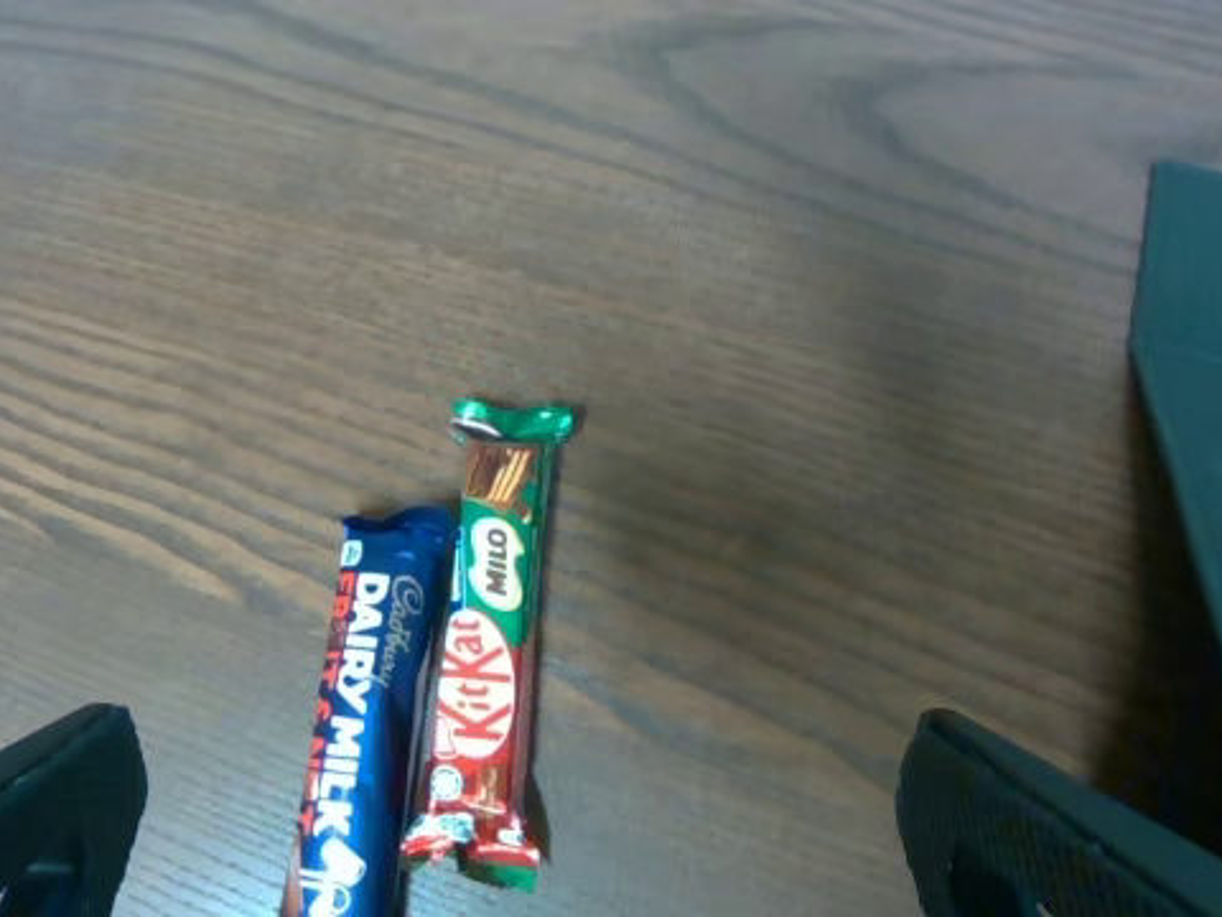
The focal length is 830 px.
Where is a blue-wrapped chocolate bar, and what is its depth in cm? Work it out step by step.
Location: (395, 548)
Edge pixels: (317, 704), (410, 719)
Apparent size = sqrt((410 - 317)**2 + (719 - 704)**2) = 94 px
Real size ~ 2.7 cm
Distance from the camera = focal length * real size / apparent size = 830 * 2.7 / 94 = 23.8 cm
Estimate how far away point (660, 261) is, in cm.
30.0
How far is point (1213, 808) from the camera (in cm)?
22.8
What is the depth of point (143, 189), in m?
0.330
